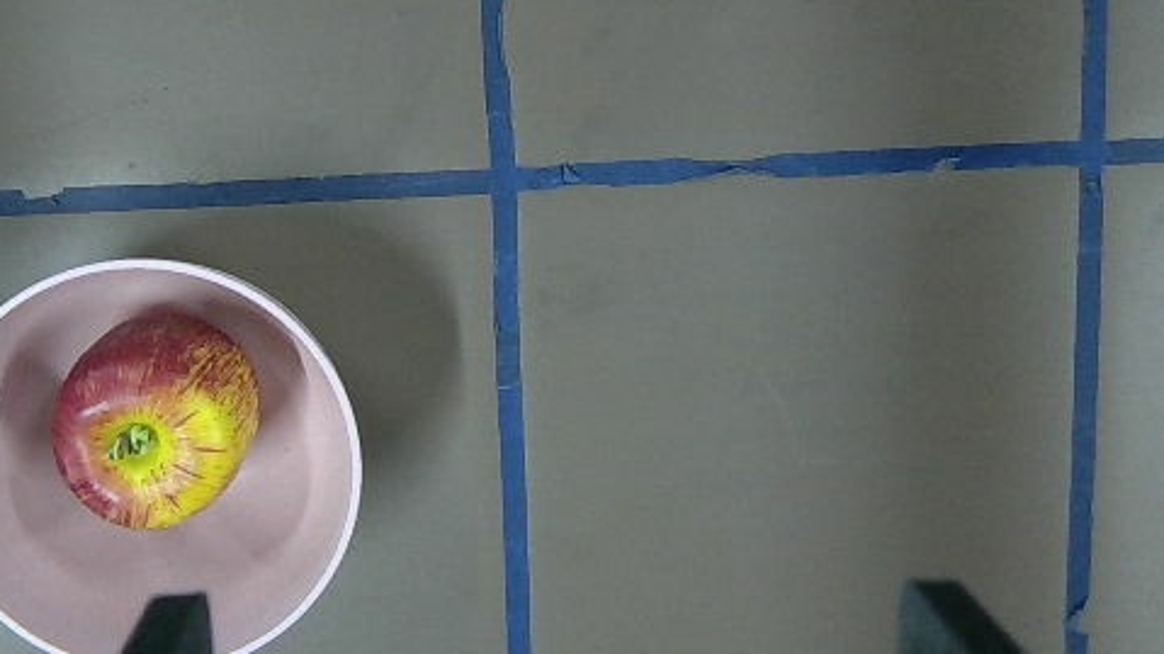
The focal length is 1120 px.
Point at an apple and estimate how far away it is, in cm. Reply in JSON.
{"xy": [159, 402], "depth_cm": 39.8}
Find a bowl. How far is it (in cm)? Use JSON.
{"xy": [66, 577], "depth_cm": 42.3}
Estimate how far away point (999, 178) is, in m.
0.45
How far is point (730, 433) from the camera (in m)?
0.46
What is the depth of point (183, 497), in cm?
39.9
